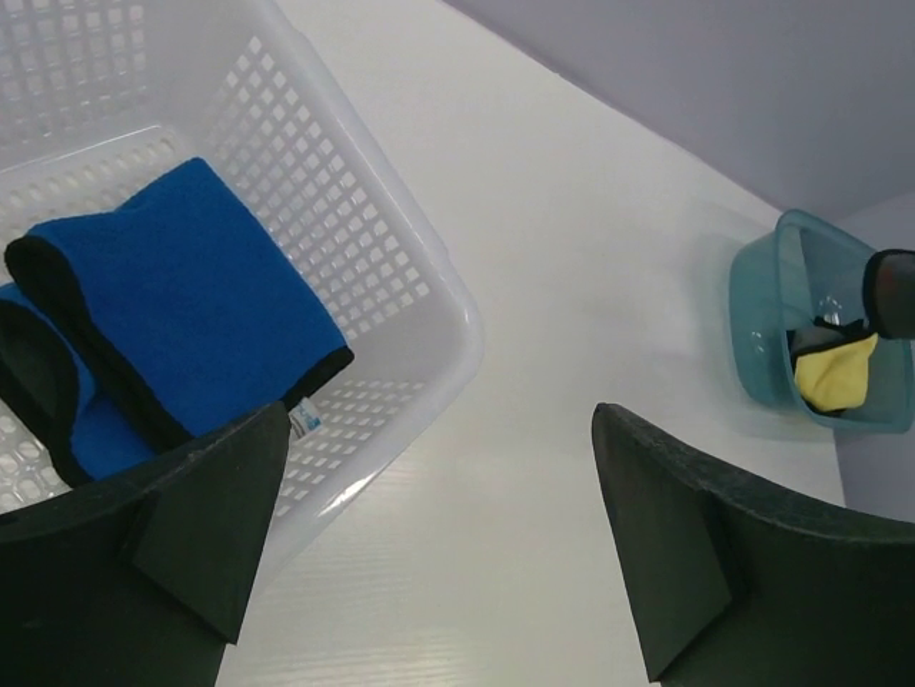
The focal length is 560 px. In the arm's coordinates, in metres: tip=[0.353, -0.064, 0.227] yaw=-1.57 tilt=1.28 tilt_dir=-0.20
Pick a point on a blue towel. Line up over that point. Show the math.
Blue towel: at (182, 307)
Where the gripper would land: (242, 481)
Gap right in the image ≈ -0.049 m
Gap up in the image ≈ 0.084 m
Image right, in the arm's axes = (cos(yaw), sin(yaw)) = (cos(-1.57), sin(-1.57)) = (0.001, -1.000)
Image up, in the arm's axes = (-sin(yaw), cos(yaw)) = (1.000, 0.001)
Move = gap right * image right + gap up * image up = -0.049 * (0.001, -1.000) + 0.084 * (1.000, 0.001) = (0.084, 0.049) m
New position = tip + move = (0.353, -0.064) + (0.084, 0.049) = (0.437, -0.015) m
Distance to move = sqrt(0.084^2 + 0.049^2) = 0.097 m
Lined up to begin with (within 0.02 m)? 0.097 >= 0.02, so no
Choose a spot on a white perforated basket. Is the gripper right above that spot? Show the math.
White perforated basket: at (119, 89)
Where the gripper would land: (242, 481)
Gap right in the image ≈ -0.098 m
Gap up in the image ≈ 0.199 m
Image right, in the arm's axes = (cos(yaw), sin(yaw)) = (cos(-1.57), sin(-1.57)) = (0.001, -1.000)
Image up, in the arm's axes = (-sin(yaw), cos(yaw)) = (1.000, 0.001)
Move = gap right * image right + gap up * image up = -0.098 * (0.001, -1.000) + 0.199 * (1.000, 0.001) = (0.199, 0.098) m
New position = tip + move = (0.353, -0.064) + (0.199, 0.098) = (0.552, 0.034) m
Distance to move = sqrt(0.199^2 + 0.098^2) = 0.222 m
Lined up (within 0.02 m)? 0.222 >= 0.02, so no
